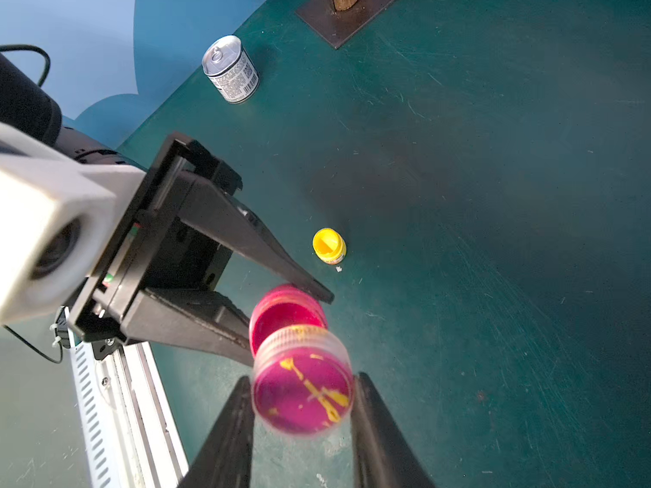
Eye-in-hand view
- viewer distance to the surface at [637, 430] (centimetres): 25.0
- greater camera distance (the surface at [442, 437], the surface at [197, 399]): surface at [197, 399]
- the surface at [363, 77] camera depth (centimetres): 42.7
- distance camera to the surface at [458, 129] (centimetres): 36.2
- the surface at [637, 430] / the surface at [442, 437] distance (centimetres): 13.6
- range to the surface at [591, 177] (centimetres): 30.9
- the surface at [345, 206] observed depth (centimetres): 37.2
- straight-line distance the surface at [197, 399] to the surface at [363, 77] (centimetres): 46.6
